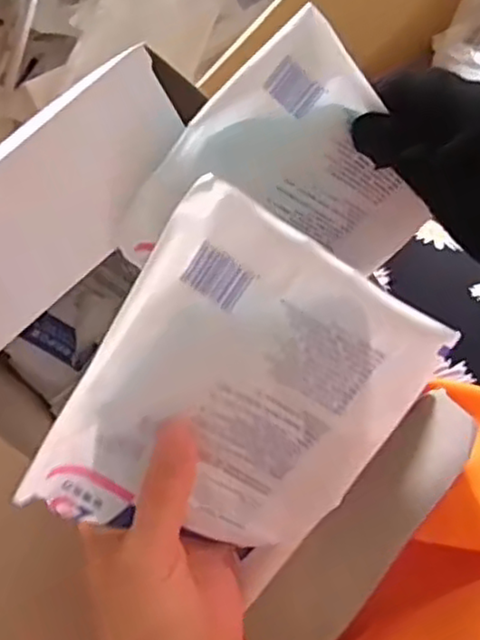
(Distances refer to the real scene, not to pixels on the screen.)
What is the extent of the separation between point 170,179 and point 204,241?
8.1 cm

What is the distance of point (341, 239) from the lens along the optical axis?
0.37m

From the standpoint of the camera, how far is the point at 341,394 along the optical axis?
0.932 feet

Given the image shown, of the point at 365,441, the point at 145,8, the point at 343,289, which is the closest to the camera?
the point at 343,289

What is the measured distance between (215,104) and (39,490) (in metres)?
0.19

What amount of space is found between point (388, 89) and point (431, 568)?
0.26 m

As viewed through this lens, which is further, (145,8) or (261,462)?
(145,8)

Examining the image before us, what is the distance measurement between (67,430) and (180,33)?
505 millimetres

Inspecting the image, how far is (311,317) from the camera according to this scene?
27.1 centimetres

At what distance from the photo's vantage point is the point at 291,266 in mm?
266

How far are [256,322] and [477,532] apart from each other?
8.49 inches

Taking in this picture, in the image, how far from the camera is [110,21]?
0.67 metres

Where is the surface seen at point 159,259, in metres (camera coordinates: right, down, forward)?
(-0.030, -0.023, 0.267)

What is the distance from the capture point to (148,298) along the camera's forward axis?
0.27m

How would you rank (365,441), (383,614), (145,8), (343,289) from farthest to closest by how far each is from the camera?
1. (145,8)
2. (383,614)
3. (365,441)
4. (343,289)

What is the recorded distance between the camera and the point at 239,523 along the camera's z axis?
1.035ft

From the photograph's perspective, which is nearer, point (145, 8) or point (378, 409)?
point (378, 409)

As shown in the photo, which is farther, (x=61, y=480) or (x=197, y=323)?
(x=61, y=480)

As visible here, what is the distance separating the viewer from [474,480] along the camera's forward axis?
40.6 centimetres

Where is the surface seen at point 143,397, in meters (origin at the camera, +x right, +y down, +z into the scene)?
(-0.039, 0.032, 0.286)

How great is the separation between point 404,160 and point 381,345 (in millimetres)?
92

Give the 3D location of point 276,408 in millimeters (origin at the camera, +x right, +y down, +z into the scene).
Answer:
(16, 37, 287)

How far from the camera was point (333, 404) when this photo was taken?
286mm
